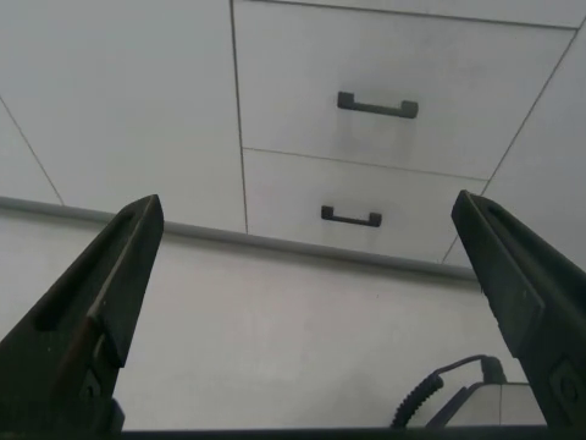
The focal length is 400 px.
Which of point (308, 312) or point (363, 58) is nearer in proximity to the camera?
point (363, 58)

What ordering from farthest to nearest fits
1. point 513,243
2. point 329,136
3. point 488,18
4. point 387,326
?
1. point 387,326
2. point 329,136
3. point 488,18
4. point 513,243

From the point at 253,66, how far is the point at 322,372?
527mm

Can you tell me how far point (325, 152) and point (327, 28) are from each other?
183 mm

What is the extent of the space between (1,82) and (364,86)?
1.738ft

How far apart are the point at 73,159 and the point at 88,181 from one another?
53 mm

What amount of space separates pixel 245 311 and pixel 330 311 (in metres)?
0.168

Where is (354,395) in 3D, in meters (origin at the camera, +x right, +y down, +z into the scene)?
(0.107, 0.309, 0.698)

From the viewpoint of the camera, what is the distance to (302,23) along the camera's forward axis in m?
0.464

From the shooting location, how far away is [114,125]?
0.612 meters

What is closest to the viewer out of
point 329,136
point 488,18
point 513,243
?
point 513,243

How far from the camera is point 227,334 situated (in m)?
0.751

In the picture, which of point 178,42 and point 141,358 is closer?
point 178,42

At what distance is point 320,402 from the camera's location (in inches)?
26.99

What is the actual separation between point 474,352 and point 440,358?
0.238 feet

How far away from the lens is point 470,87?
1.631 ft

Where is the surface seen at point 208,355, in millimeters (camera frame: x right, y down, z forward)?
(-157, 248, 722)

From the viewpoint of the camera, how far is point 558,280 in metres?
0.091

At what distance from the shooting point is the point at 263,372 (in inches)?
28.01

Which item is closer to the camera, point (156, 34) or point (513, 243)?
point (513, 243)

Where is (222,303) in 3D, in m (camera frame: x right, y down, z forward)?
(-0.142, 0.168, 0.791)

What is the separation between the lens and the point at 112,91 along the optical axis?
564mm

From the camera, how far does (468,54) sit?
18.40 inches
